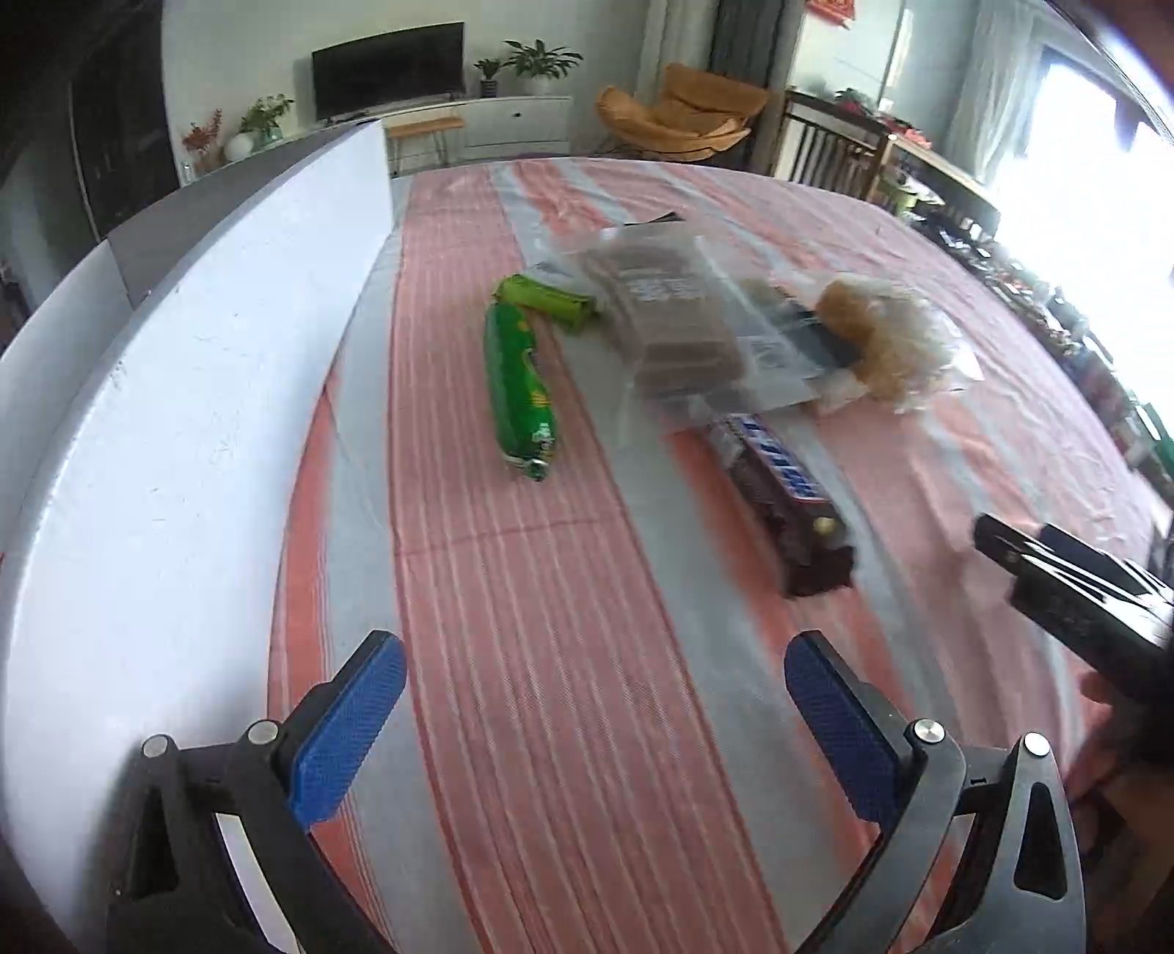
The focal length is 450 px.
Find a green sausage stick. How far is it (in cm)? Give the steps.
Pixel: (519, 398)
Edge pixels: (490, 395), (544, 386)
Size in the image = √((544 - 490)² + (395 - 386)²) = 55 px
Actual size ≈ 2.1 cm
Depth = focal length × actual size / size in the image = 450 × 2.1 / 55 = 17.2 cm
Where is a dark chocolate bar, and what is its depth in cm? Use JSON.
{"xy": [805, 525], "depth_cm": 14.7}
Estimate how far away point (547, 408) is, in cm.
16.5
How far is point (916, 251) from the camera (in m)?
0.451
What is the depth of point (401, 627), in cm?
13.3
